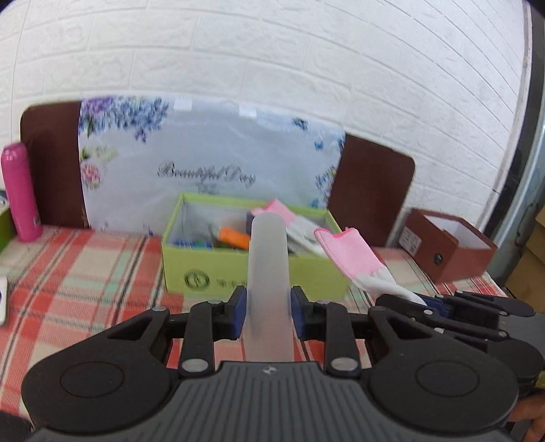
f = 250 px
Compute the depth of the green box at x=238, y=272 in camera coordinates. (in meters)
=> 0.331 m
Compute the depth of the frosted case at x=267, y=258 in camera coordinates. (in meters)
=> 0.170 m
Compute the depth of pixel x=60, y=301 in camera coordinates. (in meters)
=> 0.261 m
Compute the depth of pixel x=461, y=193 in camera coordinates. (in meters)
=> 0.614 m
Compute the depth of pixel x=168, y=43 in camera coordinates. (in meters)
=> 0.306 m
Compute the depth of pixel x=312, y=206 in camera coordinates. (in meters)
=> 0.498 m
